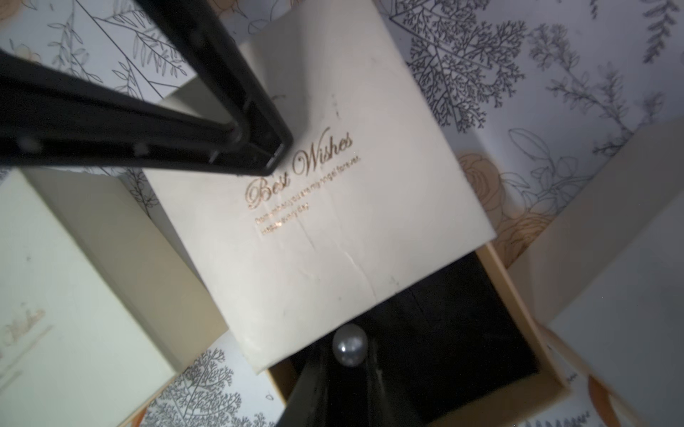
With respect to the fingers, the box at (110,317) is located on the left.
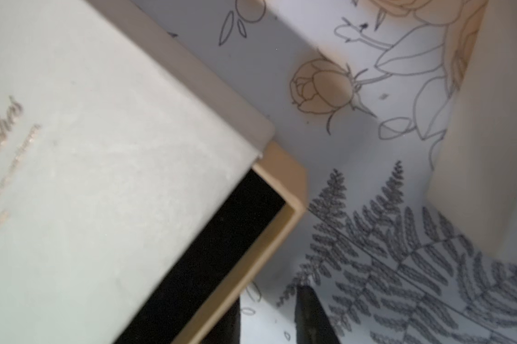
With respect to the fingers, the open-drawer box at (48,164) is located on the left.
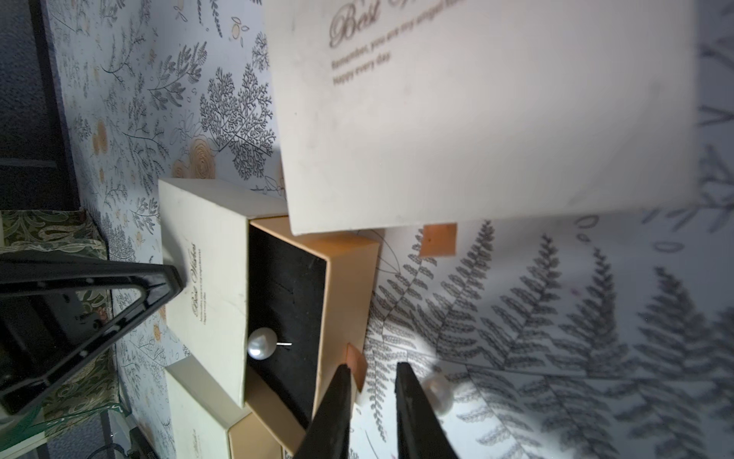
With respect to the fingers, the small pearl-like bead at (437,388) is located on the right.
